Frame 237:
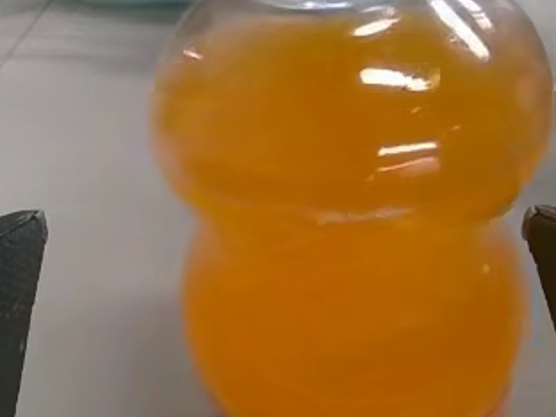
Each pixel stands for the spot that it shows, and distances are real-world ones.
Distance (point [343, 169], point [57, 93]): 25 cm
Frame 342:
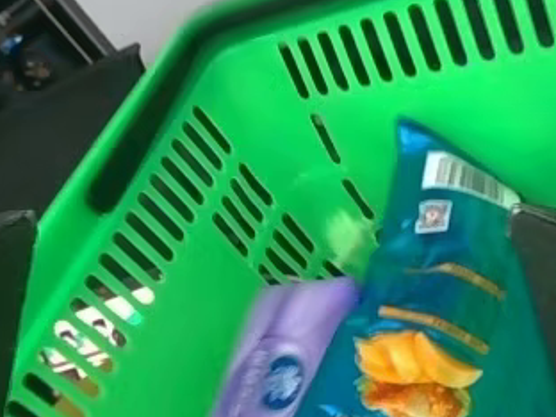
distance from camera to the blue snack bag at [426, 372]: 26 cm
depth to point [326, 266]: 40 cm
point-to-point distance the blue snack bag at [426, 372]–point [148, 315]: 13 cm
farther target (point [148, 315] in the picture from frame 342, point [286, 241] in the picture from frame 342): point [286, 241] in the picture from frame 342
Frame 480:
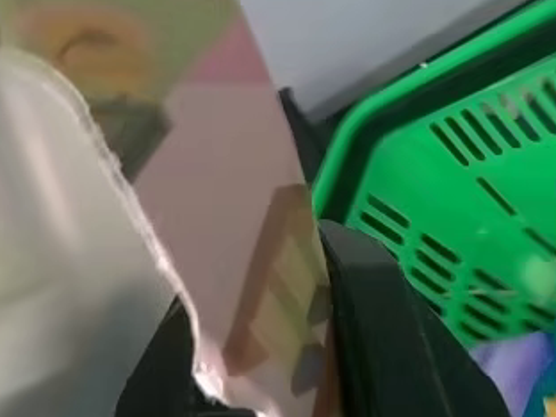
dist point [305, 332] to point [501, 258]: 39 cm
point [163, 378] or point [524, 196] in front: point [163, 378]
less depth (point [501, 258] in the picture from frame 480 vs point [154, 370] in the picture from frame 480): point [154, 370] in the picture from frame 480
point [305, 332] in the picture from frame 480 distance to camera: 7 cm
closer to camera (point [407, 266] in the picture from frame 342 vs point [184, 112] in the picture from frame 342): point [407, 266] in the picture from frame 342
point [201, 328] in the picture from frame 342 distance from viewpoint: 34 cm
